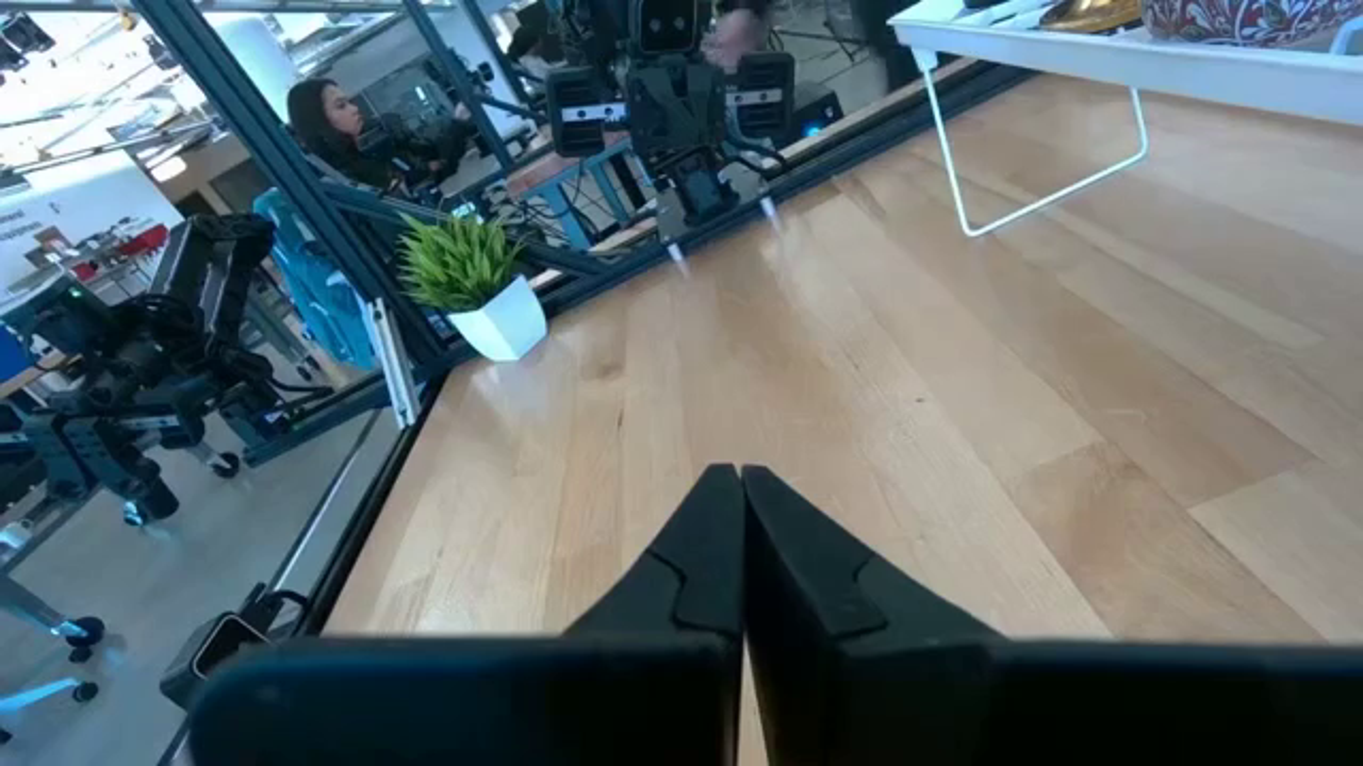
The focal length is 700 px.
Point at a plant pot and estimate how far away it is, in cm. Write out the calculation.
Location: (507, 322)
Edge pixels: (470, 344), (540, 306)
Span in the image = √((540 - 470)² + (344 - 306)²) = 80 px
Actual span ≈ 8.1 cm
Depth = focal length × actual span / span in the image = 700 × 8.1 / 80 = 70.9 cm
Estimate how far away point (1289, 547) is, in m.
0.225
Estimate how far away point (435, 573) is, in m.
0.459
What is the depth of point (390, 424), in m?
0.739
